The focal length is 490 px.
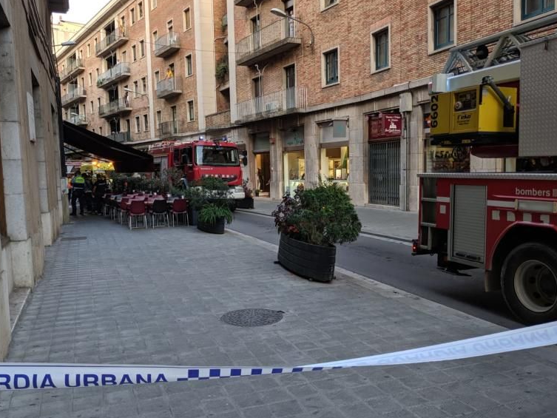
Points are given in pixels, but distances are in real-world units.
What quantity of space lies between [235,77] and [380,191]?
1494 cm

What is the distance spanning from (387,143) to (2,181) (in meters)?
15.7

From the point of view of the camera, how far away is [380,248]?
11054 millimetres

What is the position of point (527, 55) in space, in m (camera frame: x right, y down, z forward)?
(2.83, -1.75, 5.63)

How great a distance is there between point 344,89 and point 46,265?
1606 centimetres

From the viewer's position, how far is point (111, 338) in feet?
16.2

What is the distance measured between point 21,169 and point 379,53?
16.6 meters

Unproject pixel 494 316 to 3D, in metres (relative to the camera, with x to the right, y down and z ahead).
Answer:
(2.56, 1.27, 5.86)

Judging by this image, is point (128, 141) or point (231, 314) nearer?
point (231, 314)

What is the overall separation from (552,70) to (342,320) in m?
3.55

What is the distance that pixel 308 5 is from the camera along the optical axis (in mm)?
23871

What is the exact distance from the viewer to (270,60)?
27.3 meters

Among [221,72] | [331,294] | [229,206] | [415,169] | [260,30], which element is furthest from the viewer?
[221,72]

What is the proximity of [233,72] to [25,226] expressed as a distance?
26210 millimetres

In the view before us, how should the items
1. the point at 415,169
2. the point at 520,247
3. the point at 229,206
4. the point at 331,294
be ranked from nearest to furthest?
the point at 520,247
the point at 331,294
the point at 229,206
the point at 415,169

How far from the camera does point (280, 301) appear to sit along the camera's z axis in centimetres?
626

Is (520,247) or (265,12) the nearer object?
(520,247)

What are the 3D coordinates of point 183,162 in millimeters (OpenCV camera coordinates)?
(-4084, -2009, 20922)

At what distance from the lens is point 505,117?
602 centimetres

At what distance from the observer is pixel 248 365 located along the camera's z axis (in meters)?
4.24

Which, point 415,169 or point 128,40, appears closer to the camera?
point 415,169

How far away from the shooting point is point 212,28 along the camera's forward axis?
3467cm

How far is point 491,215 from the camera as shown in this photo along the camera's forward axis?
5.82 metres
